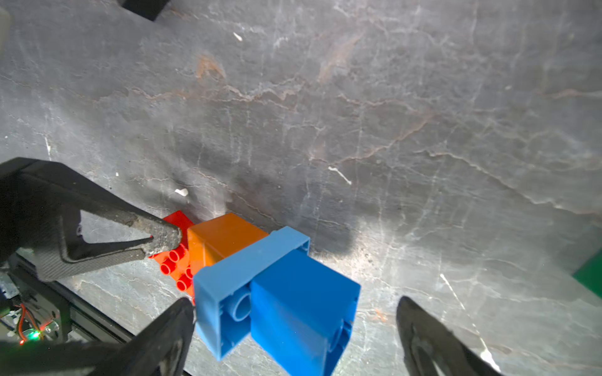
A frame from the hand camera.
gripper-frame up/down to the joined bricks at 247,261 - 0.01 meters up
